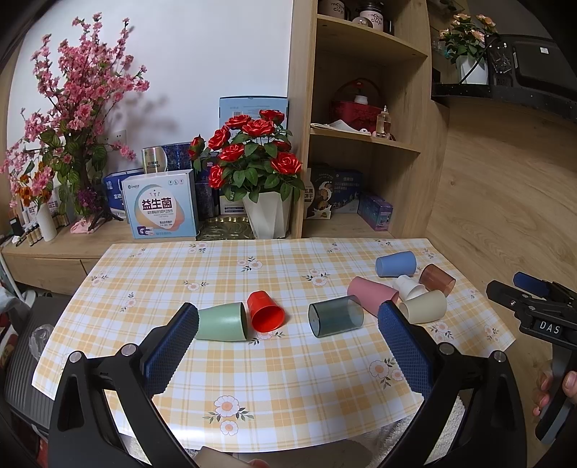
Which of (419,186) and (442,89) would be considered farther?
(419,186)

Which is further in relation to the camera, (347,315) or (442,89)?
(442,89)

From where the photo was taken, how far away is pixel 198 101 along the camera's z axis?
0.779 meters

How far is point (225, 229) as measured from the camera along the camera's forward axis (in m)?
0.834

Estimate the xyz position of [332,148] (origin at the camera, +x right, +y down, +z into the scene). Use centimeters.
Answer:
(20.6, -41.5, 94.8)

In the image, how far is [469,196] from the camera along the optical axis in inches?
21.81

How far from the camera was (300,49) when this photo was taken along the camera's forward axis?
0.525 meters

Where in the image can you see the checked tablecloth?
[289, 367]

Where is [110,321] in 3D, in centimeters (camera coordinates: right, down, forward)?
(-40.1, 18.7, 35.8)

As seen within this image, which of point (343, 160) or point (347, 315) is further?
point (343, 160)

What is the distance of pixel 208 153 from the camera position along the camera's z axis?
2.352 feet

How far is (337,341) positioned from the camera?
39.2cm

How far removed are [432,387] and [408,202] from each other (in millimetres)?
827

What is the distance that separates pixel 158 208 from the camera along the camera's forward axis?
2.279ft

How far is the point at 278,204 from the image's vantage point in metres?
0.677

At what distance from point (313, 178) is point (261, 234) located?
0.315 metres

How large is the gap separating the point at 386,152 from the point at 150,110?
1.085 m

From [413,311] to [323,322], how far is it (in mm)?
201
